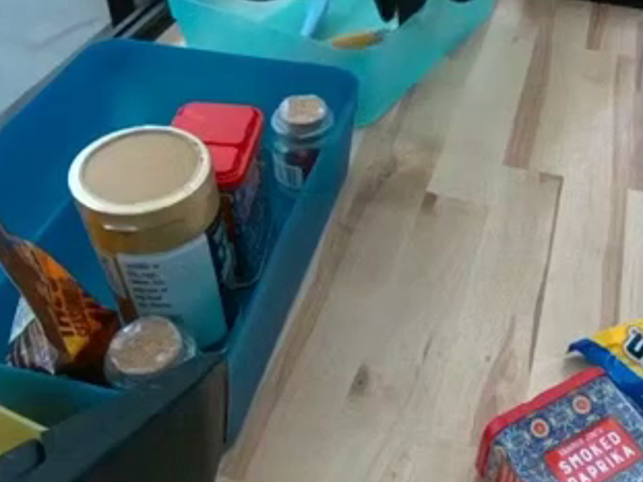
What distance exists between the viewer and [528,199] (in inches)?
17.16

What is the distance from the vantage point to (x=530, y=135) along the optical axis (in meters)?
0.49

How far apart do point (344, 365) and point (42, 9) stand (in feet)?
9.07

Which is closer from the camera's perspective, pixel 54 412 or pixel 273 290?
pixel 54 412

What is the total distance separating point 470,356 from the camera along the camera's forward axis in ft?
1.15

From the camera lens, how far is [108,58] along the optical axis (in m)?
0.47

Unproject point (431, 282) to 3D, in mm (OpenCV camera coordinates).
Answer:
(65, 25, 390)

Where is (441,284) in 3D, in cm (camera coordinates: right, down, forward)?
(7.1, 2.6, 38.8)

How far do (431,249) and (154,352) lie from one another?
0.18 meters

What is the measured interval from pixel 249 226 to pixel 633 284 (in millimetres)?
226

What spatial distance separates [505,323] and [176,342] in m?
0.18

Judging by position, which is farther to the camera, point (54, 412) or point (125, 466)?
point (54, 412)

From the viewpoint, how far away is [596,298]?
372mm

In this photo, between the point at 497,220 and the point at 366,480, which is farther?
the point at 497,220

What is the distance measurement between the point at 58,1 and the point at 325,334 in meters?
2.79

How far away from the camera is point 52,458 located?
0.237 feet

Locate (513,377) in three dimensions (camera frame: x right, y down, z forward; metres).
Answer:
(0.101, 0.071, 0.339)

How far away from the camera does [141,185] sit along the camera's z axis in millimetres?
297

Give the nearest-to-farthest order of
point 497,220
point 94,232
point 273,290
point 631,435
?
point 631,435 → point 94,232 → point 273,290 → point 497,220

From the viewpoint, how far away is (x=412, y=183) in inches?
17.89

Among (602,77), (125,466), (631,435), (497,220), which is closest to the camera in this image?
(125,466)

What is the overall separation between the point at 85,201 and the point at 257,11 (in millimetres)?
386

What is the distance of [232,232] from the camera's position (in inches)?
13.83
